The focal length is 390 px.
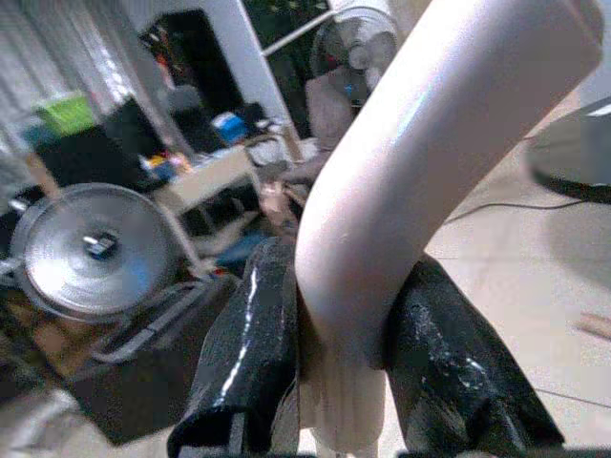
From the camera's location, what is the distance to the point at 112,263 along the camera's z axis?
1.127 m

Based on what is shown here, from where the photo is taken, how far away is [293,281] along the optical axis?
70mm

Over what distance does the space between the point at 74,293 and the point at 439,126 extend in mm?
1214

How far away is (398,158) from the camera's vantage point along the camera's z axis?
0.060 meters

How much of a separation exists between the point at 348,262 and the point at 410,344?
0.017 m

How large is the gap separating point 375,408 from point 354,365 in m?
0.022

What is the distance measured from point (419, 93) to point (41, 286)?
4.035 ft

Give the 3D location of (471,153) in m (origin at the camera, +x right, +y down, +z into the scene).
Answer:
(0.026, -0.011, 0.061)

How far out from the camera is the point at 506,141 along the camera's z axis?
6.3cm

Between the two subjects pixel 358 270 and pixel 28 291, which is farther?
pixel 28 291

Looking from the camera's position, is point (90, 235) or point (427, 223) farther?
point (90, 235)

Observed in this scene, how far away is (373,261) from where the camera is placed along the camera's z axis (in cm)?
6.5

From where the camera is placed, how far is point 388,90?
63 millimetres

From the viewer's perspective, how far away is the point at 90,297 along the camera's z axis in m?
1.074

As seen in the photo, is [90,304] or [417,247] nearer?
[417,247]

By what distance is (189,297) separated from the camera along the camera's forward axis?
123.8 cm

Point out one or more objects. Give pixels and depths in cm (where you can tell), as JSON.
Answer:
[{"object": "dustpan handle", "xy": [430, 182], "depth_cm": 6.1}, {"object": "standing fan", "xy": [358, 57]}]

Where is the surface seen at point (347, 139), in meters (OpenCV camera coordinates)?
(0.008, -0.015, 0.068)
